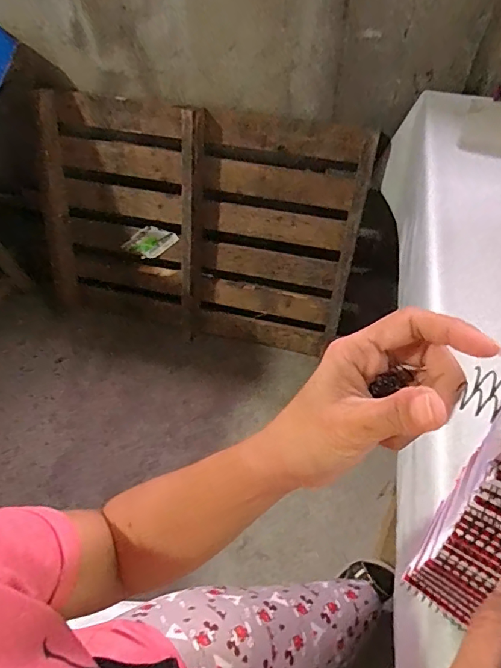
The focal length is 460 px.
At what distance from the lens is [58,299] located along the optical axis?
153.5cm

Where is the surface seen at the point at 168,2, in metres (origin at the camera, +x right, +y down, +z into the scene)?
(-0.197, -0.797, 1.098)

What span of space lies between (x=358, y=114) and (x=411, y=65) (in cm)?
15.1

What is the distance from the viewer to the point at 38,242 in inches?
58.67

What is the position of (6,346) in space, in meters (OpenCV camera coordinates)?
(-0.785, 0.042, 1.471)

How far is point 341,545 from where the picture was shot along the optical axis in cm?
114.2

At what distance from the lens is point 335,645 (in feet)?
1.809

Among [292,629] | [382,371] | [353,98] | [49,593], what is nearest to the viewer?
[382,371]

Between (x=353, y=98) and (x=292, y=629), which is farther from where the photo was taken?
(x=353, y=98)

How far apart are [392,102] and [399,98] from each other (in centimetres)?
1.8

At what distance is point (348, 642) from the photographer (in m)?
0.565

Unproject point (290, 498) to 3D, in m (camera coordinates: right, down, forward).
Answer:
(0.107, 0.440, 1.222)

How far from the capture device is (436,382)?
9.05 inches

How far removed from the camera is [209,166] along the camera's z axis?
48.93 inches

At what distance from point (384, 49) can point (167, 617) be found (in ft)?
3.843

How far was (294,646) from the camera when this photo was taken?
516mm

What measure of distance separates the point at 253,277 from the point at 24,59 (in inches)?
33.73

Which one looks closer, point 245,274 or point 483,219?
point 483,219

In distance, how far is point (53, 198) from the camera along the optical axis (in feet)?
4.676

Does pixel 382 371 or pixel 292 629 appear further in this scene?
pixel 292 629

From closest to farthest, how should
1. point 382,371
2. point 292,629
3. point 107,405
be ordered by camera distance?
1. point 382,371
2. point 292,629
3. point 107,405

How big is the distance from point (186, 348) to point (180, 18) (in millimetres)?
914

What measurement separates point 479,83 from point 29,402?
58.74 inches
